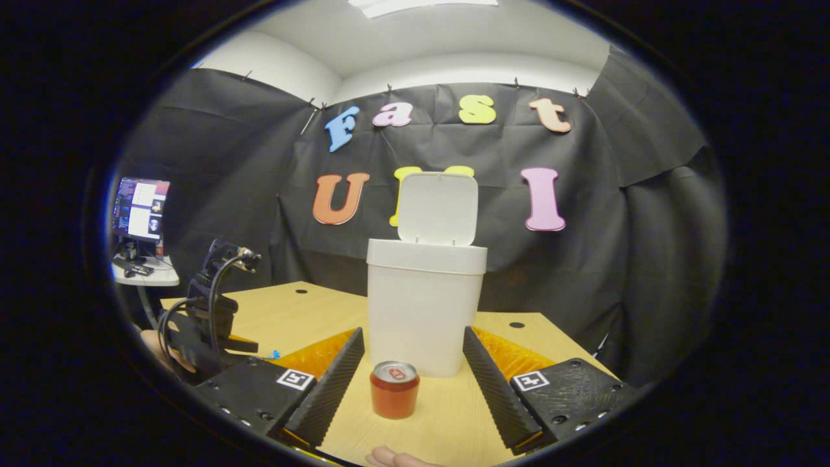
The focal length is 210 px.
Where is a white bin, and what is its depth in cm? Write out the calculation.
Pixel: (428, 268)
Edges: (368, 275), (482, 275)
Span in pixels = 482 - 368 = 114 px
Actual span ≈ 17.6 cm
Depth = focal length · actual span / span in pixels = 210 · 17.6 / 114 = 32.4 cm
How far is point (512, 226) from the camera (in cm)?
72.2
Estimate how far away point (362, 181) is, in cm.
92.7
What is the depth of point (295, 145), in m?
0.99
